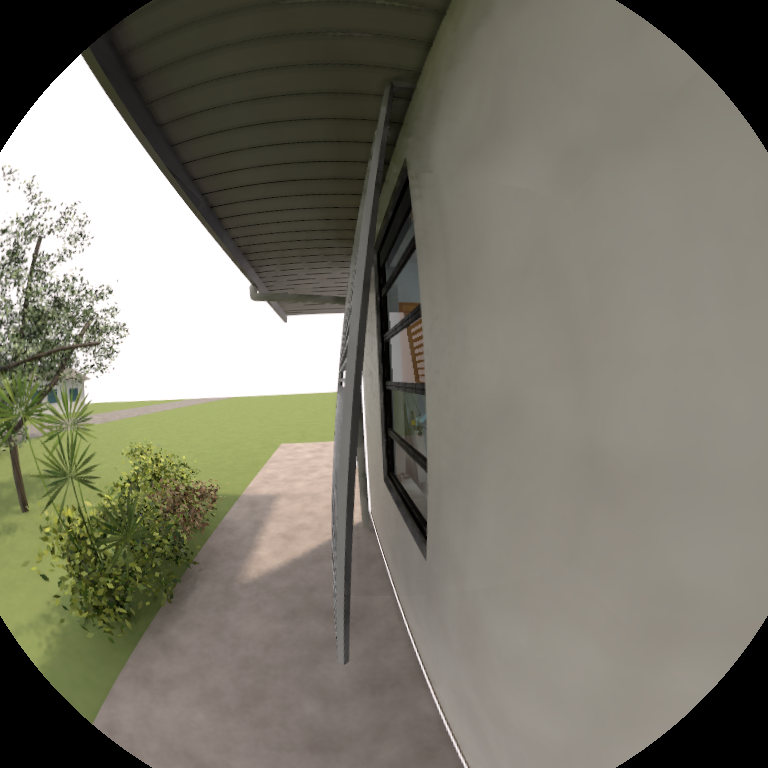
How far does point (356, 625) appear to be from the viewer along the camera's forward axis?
120.6 cm

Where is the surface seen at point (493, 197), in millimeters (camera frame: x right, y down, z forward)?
(201, -342, 385)

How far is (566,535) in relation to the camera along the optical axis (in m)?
0.269

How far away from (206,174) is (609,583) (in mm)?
1955

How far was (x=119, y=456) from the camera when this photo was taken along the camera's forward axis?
404.7cm

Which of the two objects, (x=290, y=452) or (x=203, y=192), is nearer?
(x=203, y=192)

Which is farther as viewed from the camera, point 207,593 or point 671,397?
point 207,593

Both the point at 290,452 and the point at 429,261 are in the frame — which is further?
the point at 290,452

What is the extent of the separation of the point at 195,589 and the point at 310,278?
317.5 cm

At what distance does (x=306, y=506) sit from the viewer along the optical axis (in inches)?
117.26

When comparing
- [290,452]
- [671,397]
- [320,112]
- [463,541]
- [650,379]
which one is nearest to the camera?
[671,397]

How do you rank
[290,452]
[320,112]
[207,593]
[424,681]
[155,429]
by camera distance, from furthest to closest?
[155,429] → [290,452] → [207,593] → [424,681] → [320,112]

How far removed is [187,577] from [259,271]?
2904 mm

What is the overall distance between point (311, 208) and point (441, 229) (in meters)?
1.272

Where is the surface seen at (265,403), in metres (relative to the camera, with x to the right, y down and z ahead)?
(-8.792, 1.447, 18.723)

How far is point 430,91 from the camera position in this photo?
49.4cm

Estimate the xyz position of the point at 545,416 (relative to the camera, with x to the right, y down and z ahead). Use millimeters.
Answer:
(229, 46, 335)

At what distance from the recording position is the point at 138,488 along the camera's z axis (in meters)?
1.282

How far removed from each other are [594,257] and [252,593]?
7.817 ft

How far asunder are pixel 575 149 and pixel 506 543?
63.3 cm

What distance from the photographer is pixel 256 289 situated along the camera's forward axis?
2.405 meters

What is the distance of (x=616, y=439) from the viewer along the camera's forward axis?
21.3 cm

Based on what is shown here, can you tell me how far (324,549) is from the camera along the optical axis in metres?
2.095
